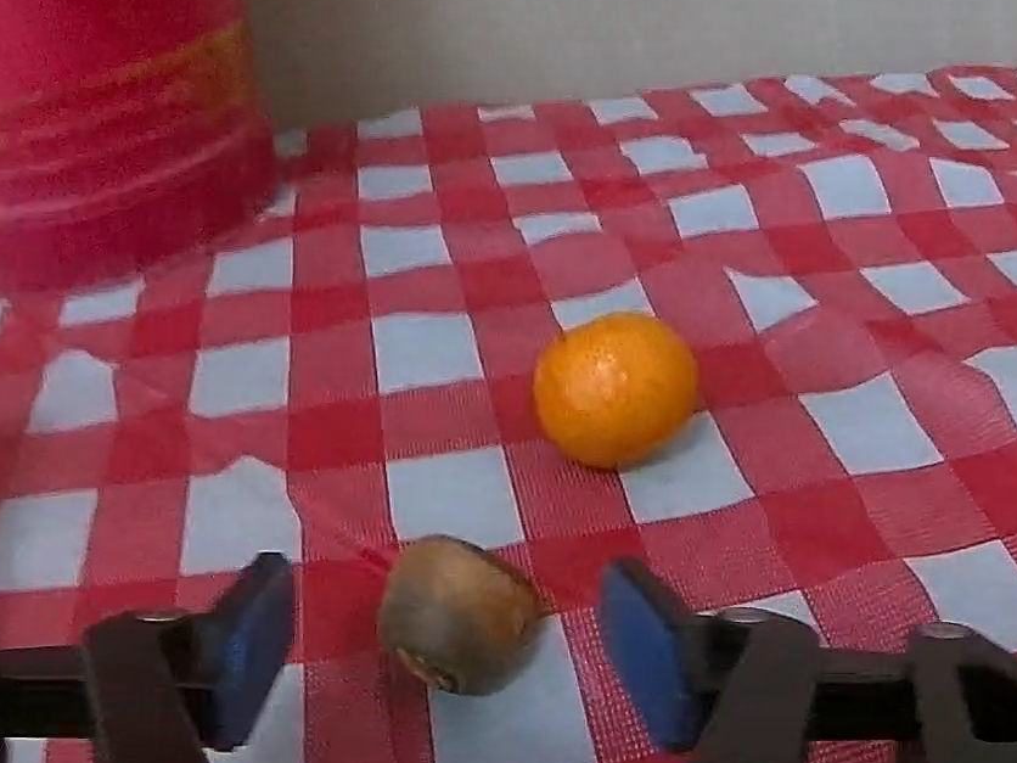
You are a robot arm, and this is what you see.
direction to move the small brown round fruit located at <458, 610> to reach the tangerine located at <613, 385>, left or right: right
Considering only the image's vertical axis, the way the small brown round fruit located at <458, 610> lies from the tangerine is down.
